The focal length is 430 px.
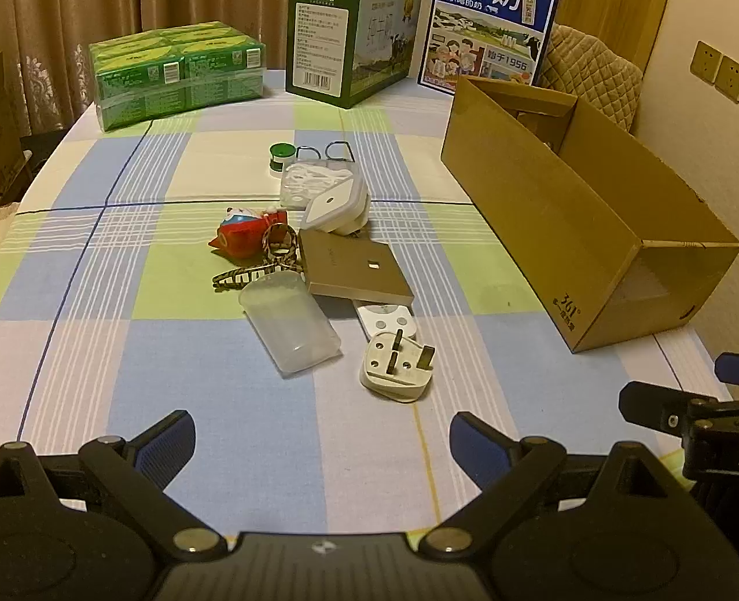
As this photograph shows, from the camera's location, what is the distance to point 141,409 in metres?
0.26

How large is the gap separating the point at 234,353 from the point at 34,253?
0.26 meters

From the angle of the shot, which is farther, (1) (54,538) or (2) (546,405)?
(2) (546,405)

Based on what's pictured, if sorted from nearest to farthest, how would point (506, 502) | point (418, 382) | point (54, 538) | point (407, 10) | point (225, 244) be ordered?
point (54, 538) < point (506, 502) < point (418, 382) < point (225, 244) < point (407, 10)

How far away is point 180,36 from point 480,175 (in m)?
0.55

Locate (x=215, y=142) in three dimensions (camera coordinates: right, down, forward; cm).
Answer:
(-20.0, -21.2, 52.2)

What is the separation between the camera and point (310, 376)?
30.8 centimetres

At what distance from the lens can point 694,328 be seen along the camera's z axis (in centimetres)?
42.0

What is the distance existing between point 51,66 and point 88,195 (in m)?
1.41

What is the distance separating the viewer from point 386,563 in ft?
0.18

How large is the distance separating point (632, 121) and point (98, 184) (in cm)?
121.8

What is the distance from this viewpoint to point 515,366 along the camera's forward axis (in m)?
0.34

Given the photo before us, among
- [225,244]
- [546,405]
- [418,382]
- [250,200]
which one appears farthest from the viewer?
[250,200]

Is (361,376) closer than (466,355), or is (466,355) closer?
(361,376)

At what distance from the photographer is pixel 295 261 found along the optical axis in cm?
36.2

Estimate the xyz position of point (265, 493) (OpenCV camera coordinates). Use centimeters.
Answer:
(-6.2, 11.9, 24.2)

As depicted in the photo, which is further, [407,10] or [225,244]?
[407,10]

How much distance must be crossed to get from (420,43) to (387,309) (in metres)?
0.72

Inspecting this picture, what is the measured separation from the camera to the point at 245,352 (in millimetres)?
313

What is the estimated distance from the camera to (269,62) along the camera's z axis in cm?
140.1

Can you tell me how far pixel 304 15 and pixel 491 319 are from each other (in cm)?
53.2

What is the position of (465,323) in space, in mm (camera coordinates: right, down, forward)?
(84, 19, 371)

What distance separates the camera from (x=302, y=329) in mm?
331
